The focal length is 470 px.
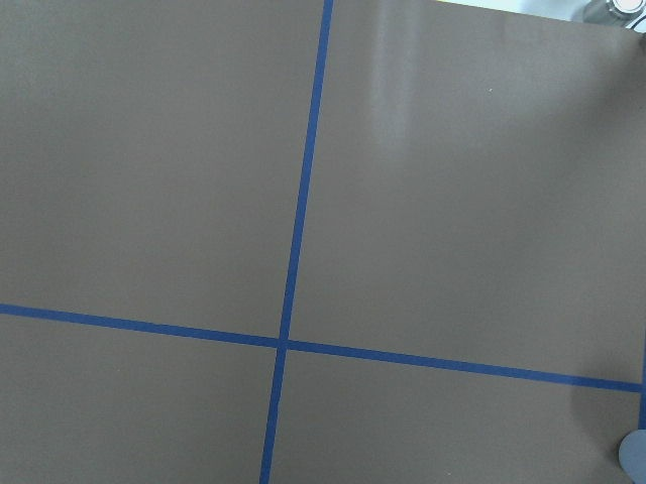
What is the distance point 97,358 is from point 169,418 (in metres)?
0.10

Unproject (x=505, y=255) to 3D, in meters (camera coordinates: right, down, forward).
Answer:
(0.198, 0.012, 0.513)

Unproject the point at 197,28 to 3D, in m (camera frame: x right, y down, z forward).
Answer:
(-0.138, -0.236, 0.512)

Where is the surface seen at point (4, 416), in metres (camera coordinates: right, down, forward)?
(-0.328, 0.177, 0.479)

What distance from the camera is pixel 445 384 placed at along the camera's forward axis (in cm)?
50.2

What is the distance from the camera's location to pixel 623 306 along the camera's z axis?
516 mm

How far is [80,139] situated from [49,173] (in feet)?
0.16

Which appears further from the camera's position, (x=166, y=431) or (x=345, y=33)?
(x=345, y=33)

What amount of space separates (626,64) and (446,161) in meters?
0.24

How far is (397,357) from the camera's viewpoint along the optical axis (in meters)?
0.50

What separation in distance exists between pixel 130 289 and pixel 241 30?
0.30 m

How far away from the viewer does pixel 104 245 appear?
0.49 meters

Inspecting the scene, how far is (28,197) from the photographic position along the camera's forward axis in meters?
0.49

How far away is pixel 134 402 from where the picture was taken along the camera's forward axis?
19.14 inches

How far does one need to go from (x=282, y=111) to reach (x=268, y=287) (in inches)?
7.56

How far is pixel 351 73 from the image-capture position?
0.52 meters

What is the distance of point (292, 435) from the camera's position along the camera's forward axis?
1.614ft

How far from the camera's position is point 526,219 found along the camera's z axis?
51.7 cm

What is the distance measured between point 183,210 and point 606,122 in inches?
18.85
